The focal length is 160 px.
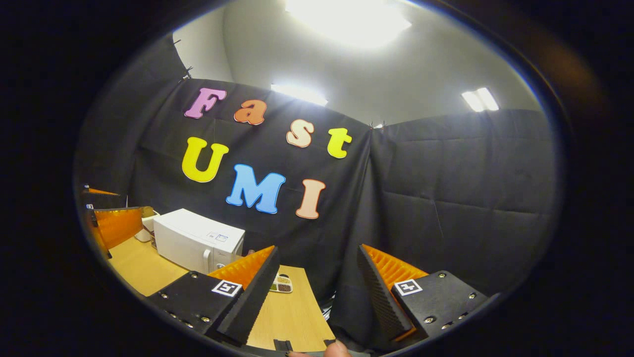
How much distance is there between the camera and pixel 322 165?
115.0cm

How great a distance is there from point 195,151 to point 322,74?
2.615m

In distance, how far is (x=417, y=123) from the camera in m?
0.879

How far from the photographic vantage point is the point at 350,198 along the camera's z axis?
1.127 metres

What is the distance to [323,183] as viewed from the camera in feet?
3.692

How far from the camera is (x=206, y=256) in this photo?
1.444 feet

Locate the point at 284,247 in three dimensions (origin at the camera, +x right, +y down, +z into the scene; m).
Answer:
(-0.226, 0.498, 0.976)

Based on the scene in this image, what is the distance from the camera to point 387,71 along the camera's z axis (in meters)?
1.807

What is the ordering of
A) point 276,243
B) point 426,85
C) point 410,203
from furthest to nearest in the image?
point 426,85 → point 276,243 → point 410,203

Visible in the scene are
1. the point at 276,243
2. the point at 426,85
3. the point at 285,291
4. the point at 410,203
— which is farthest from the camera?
the point at 426,85

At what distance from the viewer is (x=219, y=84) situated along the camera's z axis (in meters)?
0.950

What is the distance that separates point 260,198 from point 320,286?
85.7cm

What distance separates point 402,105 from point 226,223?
337.8 cm

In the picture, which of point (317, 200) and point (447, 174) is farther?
point (317, 200)

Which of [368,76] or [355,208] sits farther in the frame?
[368,76]

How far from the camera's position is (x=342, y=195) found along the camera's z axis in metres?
1.139

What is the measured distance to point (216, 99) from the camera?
0.950 metres

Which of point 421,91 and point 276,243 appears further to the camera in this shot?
point 421,91

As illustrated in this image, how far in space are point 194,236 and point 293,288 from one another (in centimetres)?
54.9

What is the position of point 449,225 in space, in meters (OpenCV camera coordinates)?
(0.559, 0.210, 0.481)

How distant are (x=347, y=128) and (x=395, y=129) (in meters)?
0.406

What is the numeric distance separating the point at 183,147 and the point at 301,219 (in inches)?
41.94

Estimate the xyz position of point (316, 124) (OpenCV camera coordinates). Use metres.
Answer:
(-0.012, -0.517, 1.191)
